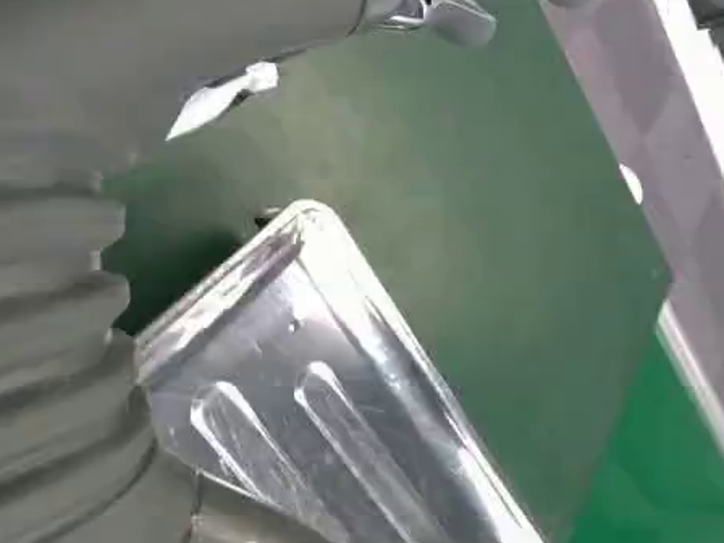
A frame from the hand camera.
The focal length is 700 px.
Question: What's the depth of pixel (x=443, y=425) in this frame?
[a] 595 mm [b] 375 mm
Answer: b

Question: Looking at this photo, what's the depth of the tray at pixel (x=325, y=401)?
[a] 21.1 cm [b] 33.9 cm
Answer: b

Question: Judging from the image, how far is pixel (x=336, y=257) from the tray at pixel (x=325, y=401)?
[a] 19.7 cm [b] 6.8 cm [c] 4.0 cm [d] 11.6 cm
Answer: b

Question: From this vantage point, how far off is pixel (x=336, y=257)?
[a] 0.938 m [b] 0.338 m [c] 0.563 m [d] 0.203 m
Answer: b

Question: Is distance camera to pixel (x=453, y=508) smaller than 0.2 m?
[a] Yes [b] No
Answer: b

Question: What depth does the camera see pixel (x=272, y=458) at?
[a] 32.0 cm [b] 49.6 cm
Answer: a

